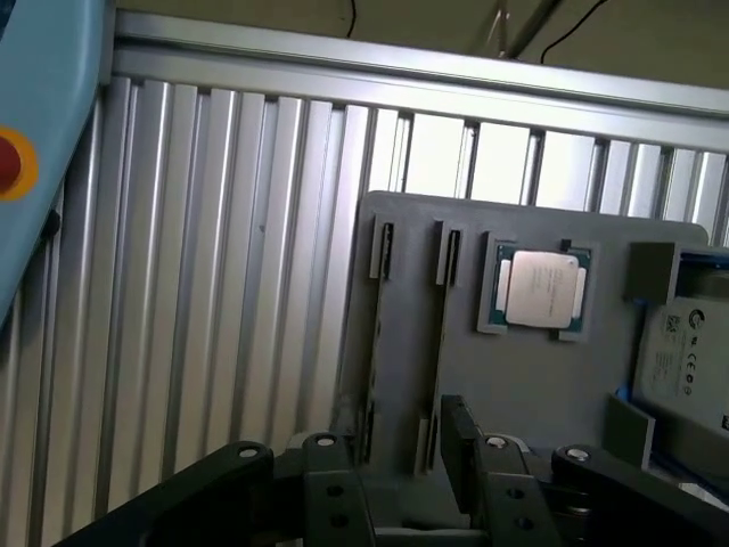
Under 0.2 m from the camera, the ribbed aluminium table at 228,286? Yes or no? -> no
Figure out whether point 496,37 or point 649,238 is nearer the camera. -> point 649,238
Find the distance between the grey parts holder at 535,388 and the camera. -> 0.268 m
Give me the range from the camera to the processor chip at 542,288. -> 0.250 m
